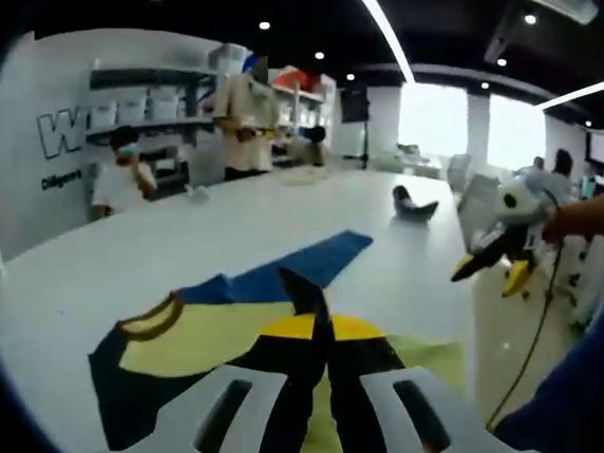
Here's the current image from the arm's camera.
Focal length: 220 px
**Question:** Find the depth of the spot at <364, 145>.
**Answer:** Looking through the camera, the spot at <364, 145> is about 202.0cm away.

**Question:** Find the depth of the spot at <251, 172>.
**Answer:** Looking through the camera, the spot at <251, 172> is about 145.5cm away.

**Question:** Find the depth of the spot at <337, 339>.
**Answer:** Looking through the camera, the spot at <337, 339> is about 8.3cm away.

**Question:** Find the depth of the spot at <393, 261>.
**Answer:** Looking through the camera, the spot at <393, 261> is about 44.8cm away.

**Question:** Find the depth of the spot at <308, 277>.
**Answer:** Looking through the camera, the spot at <308, 277> is about 40.3cm away.

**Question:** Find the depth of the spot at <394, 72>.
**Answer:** Looking through the camera, the spot at <394, 72> is about 397.6cm away.

